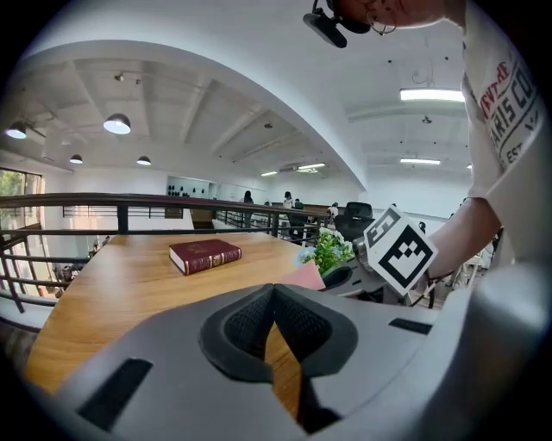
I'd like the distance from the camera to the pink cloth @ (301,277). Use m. 0.200 meters
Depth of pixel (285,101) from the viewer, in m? 1.075 meters
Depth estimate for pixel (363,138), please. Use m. 2.924 meters
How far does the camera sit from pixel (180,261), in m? 0.313 meters
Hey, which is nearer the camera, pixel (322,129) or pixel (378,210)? pixel (322,129)
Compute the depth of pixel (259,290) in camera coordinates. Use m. 0.093 meters
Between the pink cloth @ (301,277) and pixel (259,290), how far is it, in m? 0.127 meters
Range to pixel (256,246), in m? 0.684 meters
